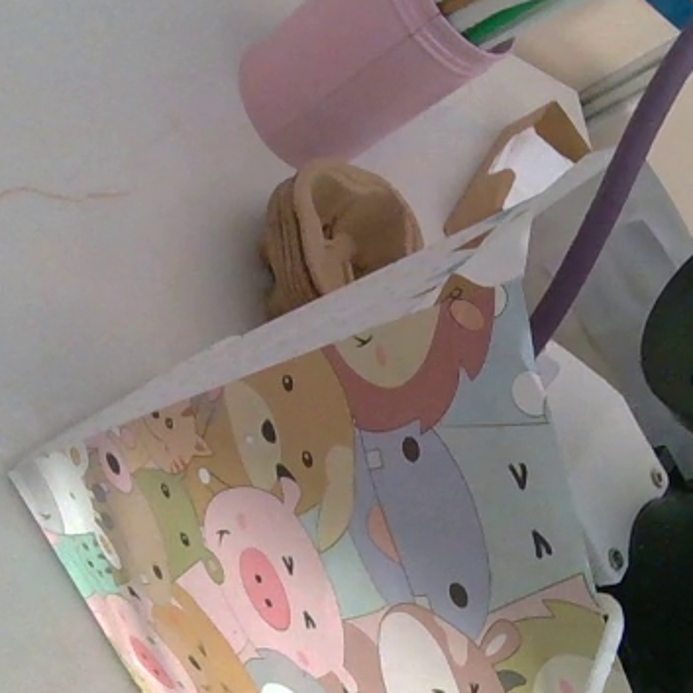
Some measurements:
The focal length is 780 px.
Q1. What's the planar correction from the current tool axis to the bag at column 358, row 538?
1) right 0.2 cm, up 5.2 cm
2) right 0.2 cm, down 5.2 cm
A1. 2

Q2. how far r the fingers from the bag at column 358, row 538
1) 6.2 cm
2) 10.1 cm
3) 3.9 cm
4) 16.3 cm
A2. 2

